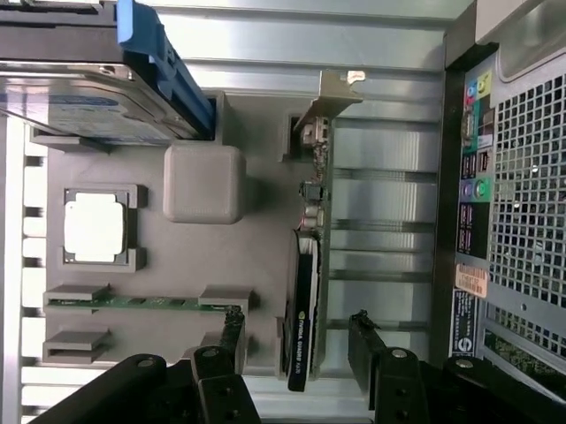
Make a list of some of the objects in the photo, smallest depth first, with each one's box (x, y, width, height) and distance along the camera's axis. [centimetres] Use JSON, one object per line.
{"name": "hard drive", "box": [0, 0, 215, 145], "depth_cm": 12.1}
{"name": "gray plastic block", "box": [163, 144, 83, 80], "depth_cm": 12.6}
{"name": "gray plastic block", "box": [204, 90, 29, 56], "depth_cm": 22.6}
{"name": "gray plastic block", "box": [33, 135, 77, 18], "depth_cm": 23.0}
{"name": "gray plastic block", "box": [274, 317, 13, 63], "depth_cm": 23.4}
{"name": "gray plastic block", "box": [43, 330, 67, 35], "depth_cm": 24.6}
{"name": "gray plastic block", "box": [44, 284, 66, 19], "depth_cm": 24.7}
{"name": "green RAM stick", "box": [47, 294, 183, 18], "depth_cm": 25.1}
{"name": "gray plastic block", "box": [198, 285, 55, 30], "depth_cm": 25.4}
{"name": "gray plastic block", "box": [64, 183, 84, 26], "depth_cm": 25.5}
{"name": "gray plastic block", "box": [57, 247, 90, 26], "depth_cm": 25.7}

